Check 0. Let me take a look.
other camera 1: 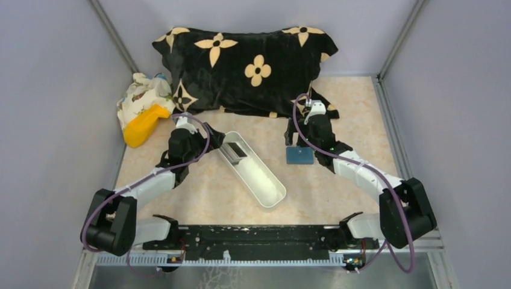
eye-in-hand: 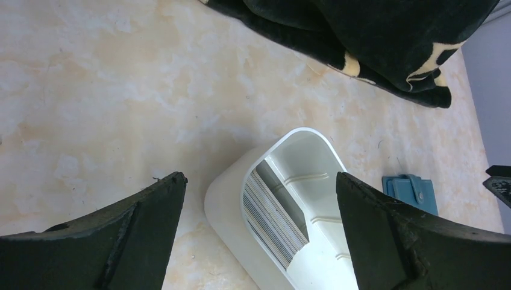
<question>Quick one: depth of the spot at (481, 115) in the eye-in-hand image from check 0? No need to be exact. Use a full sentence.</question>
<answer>The range from the camera to the spot at (481, 115) in the eye-in-hand image from check 0 is 657 mm.</answer>
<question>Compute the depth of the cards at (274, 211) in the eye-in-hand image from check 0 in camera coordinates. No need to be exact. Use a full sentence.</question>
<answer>The cards at (274, 211) in the eye-in-hand image from check 0 is at a depth of 222 mm.</answer>
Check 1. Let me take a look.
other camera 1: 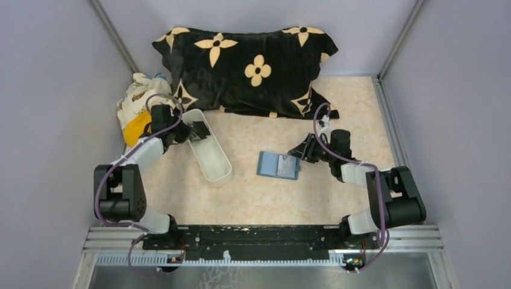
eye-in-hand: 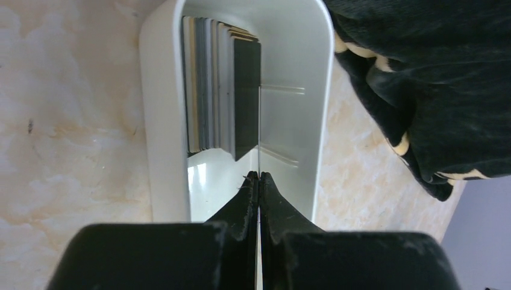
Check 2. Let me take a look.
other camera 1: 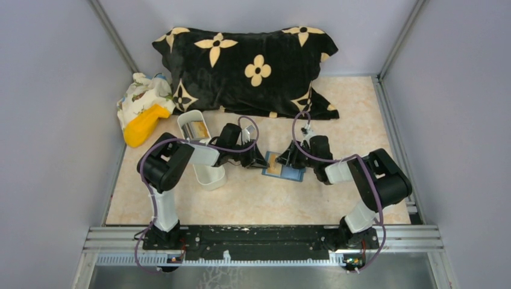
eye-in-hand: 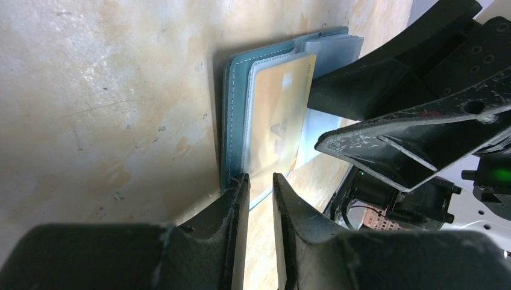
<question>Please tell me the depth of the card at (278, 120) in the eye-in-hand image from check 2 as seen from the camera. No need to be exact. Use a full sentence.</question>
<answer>The depth of the card at (278, 120) in the eye-in-hand image from check 2 is 151 mm.</answer>
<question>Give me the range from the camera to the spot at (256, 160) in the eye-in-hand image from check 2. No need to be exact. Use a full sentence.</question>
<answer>Relative to the camera, the spot at (256, 160) in the eye-in-hand image from check 2 sits at a depth of 151 mm.</answer>
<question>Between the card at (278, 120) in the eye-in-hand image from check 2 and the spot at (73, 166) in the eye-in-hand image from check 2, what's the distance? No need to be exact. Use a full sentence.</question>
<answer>Taking depth into account, the card at (278, 120) in the eye-in-hand image from check 2 and the spot at (73, 166) in the eye-in-hand image from check 2 are 102 mm apart.</answer>
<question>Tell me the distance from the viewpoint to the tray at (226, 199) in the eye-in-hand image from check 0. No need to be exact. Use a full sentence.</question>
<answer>The distance between the lens and the tray at (226, 199) in the eye-in-hand image from check 0 is 183 mm.</answer>
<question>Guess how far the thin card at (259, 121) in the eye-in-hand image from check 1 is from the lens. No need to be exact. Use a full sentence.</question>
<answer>The thin card at (259, 121) in the eye-in-hand image from check 1 sits 225 mm from the camera.</answer>
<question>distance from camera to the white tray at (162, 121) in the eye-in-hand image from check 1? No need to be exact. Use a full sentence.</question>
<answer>The camera sees the white tray at (162, 121) in the eye-in-hand image from check 1 at a depth of 145 mm.</answer>
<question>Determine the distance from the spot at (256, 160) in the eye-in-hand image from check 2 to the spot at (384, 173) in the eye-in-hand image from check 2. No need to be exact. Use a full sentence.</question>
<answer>The spot at (256, 160) in the eye-in-hand image from check 2 and the spot at (384, 173) in the eye-in-hand image from check 2 are 85 mm apart.</answer>
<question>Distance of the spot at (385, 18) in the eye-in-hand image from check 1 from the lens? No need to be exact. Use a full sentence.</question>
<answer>The depth of the spot at (385, 18) in the eye-in-hand image from check 1 is 175 mm.</answer>
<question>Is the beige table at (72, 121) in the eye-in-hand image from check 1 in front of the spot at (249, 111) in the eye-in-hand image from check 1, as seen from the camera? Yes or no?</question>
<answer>Yes</answer>
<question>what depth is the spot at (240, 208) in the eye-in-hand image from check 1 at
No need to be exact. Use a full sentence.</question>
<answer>The camera is separated from the spot at (240, 208) in the eye-in-hand image from check 1 by 92 mm.</answer>
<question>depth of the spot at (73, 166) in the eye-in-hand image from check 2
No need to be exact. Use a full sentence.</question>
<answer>The spot at (73, 166) in the eye-in-hand image from check 2 has a depth from the camera of 75 mm.</answer>
